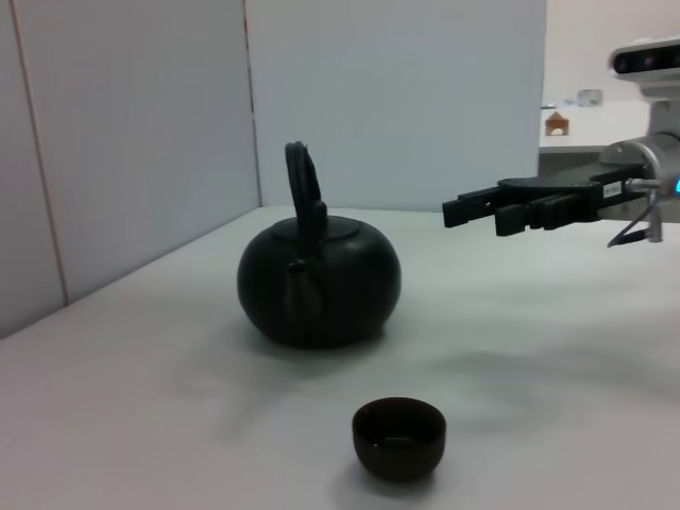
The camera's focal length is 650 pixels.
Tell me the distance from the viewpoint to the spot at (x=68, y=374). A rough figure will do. Around 0.49 m.
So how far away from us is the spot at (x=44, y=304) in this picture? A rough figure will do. Around 0.60 m.
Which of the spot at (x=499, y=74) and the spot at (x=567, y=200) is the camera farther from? The spot at (x=499, y=74).
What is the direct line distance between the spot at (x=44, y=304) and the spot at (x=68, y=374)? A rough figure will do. Around 0.14 m.
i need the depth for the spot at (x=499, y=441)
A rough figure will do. Around 0.38 m.
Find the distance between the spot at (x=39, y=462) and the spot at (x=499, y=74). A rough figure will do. Around 0.67 m.
